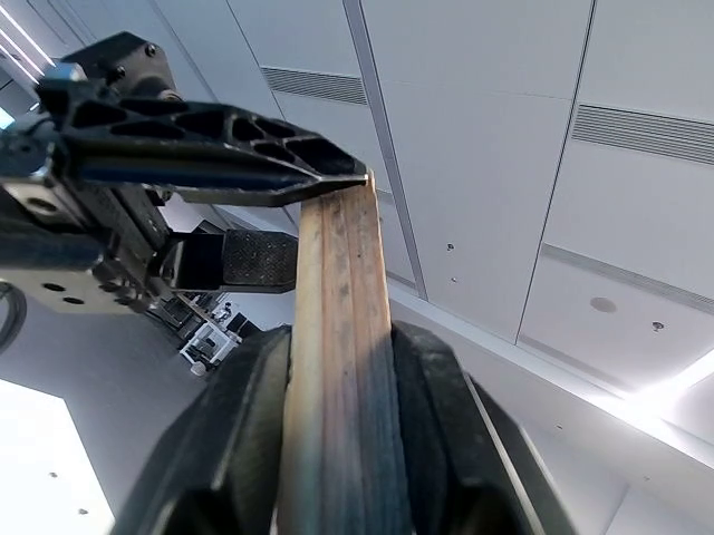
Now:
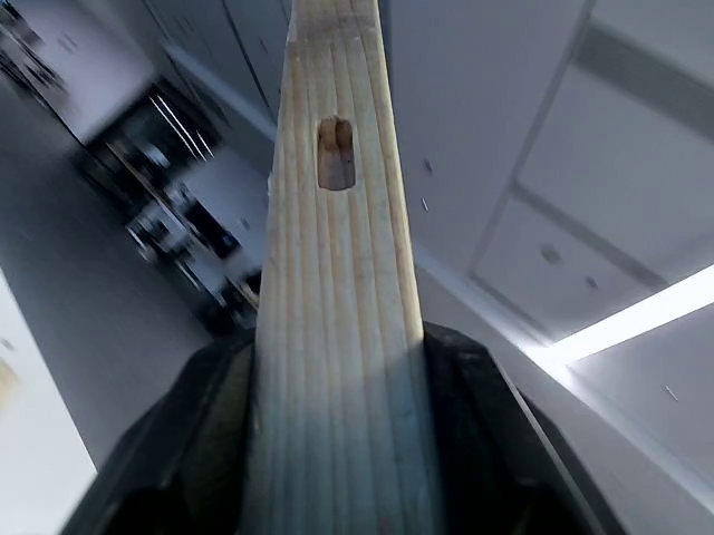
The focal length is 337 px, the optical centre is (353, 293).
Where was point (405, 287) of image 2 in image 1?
moved
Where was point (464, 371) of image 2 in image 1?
on the gripper
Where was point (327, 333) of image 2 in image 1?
moved
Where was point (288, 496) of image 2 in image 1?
moved
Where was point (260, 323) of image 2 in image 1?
on the gripper
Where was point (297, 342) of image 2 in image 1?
moved
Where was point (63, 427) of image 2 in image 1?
out of view
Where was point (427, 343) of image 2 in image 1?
on the gripper
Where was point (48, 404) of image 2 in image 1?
out of view
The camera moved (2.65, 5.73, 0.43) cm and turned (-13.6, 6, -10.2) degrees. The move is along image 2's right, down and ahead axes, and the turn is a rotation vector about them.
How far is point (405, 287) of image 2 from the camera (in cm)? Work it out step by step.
In image 1: it moved, so can't triangulate
Estimated depth: about 8.5 cm
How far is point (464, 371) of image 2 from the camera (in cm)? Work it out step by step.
In image 1: it moves with the camera, so can't triangulate
Estimated depth: about 6.4 cm
